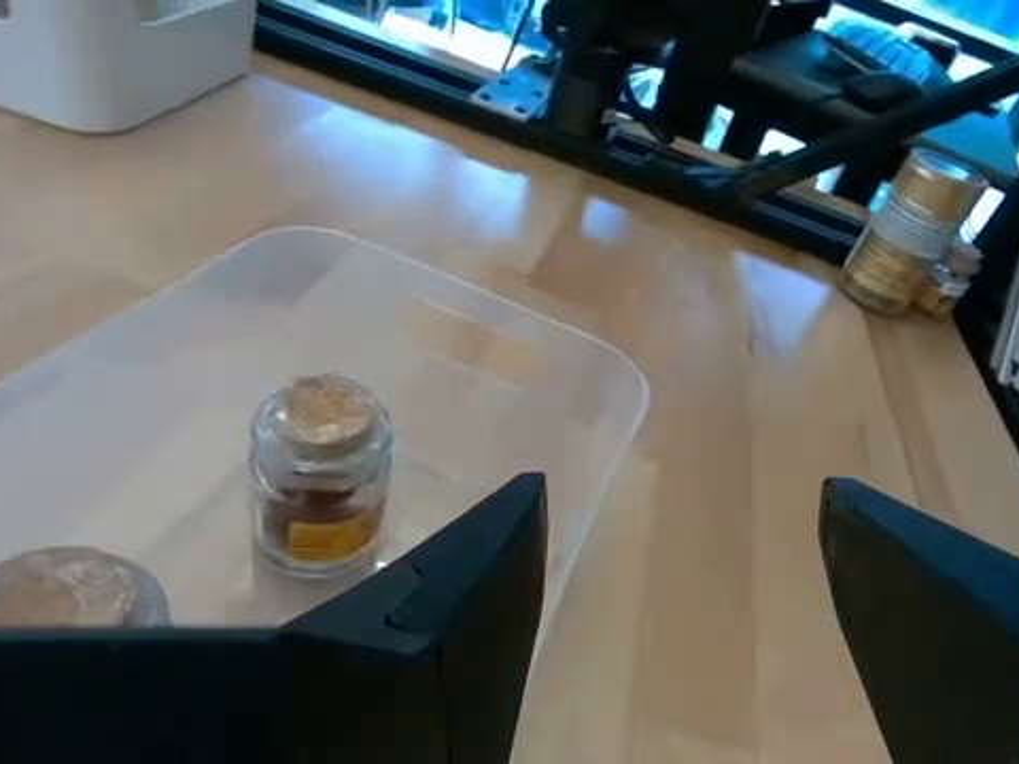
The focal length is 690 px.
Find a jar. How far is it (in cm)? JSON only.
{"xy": [323, 423], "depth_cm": 19.4}
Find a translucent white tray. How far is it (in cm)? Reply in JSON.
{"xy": [92, 453], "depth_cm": 23.5}
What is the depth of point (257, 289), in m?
0.326
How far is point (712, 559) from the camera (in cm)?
28.7
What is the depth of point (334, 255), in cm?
36.6
